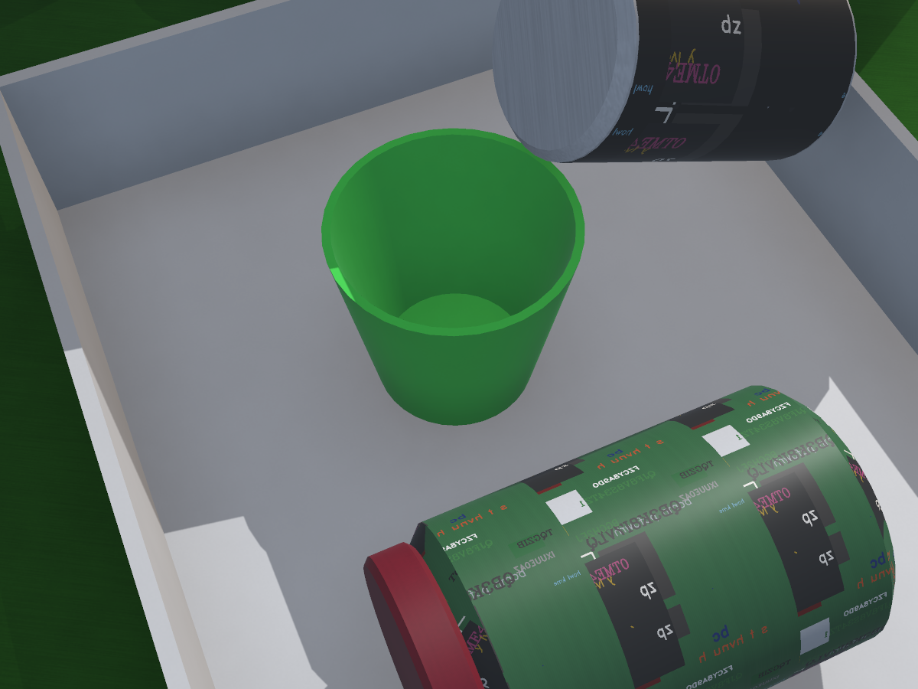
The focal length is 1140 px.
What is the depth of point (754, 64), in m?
0.372
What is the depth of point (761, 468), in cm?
32.4
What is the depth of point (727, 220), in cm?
48.1
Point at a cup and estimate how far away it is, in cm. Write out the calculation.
Pixel: (453, 266)
Edge pixels: (386, 389), (495, 133)
Span in pixels = √((495 - 386)² + (389 - 133)²) = 278 px
Physical span ≈ 10.0 cm
Depth = focal length × physical span / span in pixels = 1140 × 10.0 / 278 = 41.0 cm
